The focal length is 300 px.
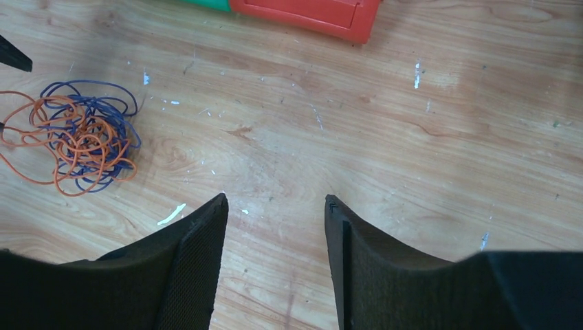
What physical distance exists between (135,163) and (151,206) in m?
0.046

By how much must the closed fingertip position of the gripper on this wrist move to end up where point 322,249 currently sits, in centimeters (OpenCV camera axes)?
(3.4, 5.2, 9.6)

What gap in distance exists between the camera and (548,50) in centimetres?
22.7

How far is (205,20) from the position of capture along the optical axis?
11.26 inches

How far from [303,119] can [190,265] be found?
0.186 m

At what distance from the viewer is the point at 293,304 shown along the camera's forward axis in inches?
9.66

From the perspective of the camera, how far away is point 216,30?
11.13 inches

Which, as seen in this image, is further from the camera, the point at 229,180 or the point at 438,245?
the point at 229,180

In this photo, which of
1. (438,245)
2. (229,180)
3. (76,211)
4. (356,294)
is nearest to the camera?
(356,294)

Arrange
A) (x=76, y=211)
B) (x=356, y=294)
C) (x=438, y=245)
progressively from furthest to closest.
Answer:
1. (x=76, y=211)
2. (x=438, y=245)
3. (x=356, y=294)

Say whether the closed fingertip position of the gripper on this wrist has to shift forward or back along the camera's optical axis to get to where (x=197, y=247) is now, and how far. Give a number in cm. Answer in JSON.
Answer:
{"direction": "back", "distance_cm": 5.1}

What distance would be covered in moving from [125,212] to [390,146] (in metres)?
0.252

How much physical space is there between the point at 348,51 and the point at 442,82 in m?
0.081

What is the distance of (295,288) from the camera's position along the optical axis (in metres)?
0.246

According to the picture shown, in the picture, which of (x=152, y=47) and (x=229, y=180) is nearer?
(x=229, y=180)

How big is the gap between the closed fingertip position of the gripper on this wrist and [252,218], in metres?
0.116

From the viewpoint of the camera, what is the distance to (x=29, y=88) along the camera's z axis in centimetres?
31.9

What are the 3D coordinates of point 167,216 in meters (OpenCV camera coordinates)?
(-0.113, 0.050, 0.274)

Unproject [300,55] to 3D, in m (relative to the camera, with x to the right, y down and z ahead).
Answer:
(0.010, -0.097, 0.265)

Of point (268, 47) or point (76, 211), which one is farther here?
point (76, 211)

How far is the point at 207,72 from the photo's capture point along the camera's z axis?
0.280 metres

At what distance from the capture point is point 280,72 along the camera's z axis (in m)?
0.266

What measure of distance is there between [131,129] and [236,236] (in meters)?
0.149

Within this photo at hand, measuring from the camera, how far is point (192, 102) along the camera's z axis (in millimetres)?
280

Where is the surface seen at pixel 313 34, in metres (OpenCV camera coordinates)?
(0.022, -0.115, 0.264)

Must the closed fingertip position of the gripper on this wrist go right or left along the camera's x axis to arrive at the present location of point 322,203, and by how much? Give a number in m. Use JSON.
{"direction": "right", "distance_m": 0.034}
